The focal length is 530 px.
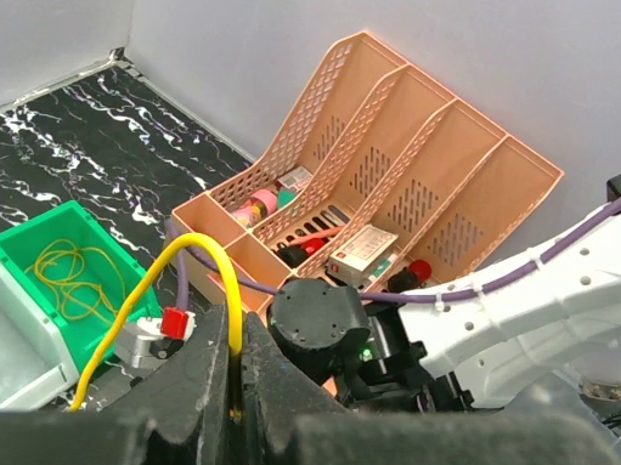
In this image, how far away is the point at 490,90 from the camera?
713mm

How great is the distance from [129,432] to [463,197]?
30.57 inches

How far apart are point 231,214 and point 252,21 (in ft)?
1.047

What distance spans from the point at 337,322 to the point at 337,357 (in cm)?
3.4

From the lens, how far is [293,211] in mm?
800

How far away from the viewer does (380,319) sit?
451 millimetres

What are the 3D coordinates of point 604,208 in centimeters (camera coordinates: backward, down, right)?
(-41.2, -1.7, 21.2)

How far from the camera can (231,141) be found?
37.29 inches

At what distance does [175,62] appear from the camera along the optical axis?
956 mm

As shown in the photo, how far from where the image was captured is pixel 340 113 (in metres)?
0.818

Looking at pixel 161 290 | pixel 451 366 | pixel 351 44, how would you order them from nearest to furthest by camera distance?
pixel 451 366, pixel 161 290, pixel 351 44

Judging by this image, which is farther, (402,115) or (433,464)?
(402,115)

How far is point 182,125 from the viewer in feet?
2.975

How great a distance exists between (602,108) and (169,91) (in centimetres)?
69.7

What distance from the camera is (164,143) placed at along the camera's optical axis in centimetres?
86.3

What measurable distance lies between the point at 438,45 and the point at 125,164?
48.0cm

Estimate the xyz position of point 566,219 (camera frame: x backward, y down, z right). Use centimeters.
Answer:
(-74.9, -1.7, 33.8)

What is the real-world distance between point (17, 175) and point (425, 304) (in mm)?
592

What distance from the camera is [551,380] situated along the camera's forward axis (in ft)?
2.772

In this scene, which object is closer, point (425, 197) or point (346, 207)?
point (425, 197)

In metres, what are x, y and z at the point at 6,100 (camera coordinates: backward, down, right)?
(-0.780, -0.211, -0.480)

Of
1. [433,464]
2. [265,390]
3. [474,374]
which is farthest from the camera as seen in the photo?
[474,374]

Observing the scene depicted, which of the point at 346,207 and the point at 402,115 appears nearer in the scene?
the point at 402,115
